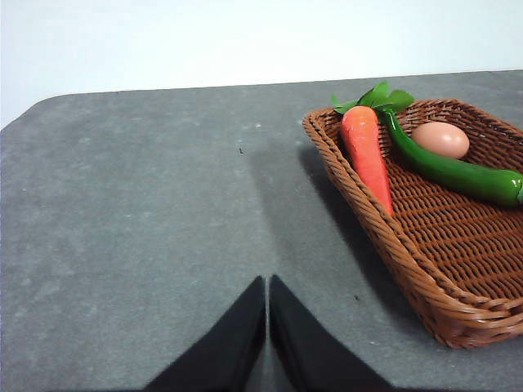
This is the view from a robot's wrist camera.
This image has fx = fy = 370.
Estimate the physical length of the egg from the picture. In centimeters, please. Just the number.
5.9

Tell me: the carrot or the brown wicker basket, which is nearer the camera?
brown wicker basket

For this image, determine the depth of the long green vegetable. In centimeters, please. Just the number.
34.9

